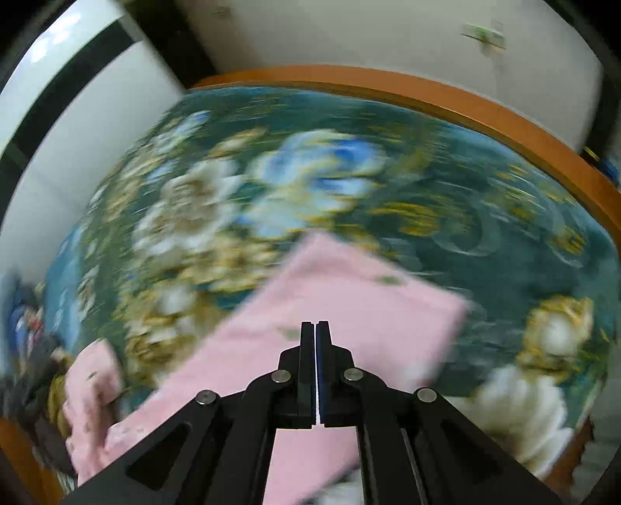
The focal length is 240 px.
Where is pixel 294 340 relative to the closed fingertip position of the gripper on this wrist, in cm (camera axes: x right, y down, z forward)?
(-1.3, 3.0, 8.7)

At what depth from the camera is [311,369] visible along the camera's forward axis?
88mm

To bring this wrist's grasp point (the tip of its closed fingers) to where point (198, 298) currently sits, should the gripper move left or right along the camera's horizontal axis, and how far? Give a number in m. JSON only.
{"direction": "left", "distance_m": 0.143}

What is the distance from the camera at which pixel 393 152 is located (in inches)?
10.81

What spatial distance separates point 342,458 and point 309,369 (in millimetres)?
145

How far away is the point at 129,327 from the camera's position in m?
0.326

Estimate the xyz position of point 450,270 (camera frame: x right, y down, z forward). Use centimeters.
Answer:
(13.2, 0.1, 19.3)

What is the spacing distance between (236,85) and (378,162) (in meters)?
0.712

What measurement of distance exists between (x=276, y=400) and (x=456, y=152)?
0.336 m

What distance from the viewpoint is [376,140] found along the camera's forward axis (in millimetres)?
292

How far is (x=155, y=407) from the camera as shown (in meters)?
0.234

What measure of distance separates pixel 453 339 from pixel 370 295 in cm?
8.6

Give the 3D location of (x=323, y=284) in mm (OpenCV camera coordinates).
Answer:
(16, 15, 233)

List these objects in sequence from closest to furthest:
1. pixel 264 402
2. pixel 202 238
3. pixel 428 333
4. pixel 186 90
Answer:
pixel 264 402 → pixel 428 333 → pixel 202 238 → pixel 186 90

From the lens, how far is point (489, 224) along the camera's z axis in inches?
7.68

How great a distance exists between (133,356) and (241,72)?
102.3 cm

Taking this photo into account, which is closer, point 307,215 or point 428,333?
point 428,333

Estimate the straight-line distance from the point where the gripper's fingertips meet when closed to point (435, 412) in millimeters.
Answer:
82

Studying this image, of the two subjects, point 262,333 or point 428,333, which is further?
point 262,333

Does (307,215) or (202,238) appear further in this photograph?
(202,238)

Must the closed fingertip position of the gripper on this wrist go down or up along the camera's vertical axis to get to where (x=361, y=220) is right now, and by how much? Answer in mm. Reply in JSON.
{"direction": "up", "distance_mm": 88}

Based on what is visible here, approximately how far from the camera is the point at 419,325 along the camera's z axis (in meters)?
0.185

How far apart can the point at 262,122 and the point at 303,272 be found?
355mm

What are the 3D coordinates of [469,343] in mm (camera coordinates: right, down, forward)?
(138, 63, 162)

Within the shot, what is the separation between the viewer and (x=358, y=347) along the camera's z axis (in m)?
0.196

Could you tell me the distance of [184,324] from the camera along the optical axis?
28.2 cm

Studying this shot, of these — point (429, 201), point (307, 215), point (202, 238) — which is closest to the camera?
point (429, 201)
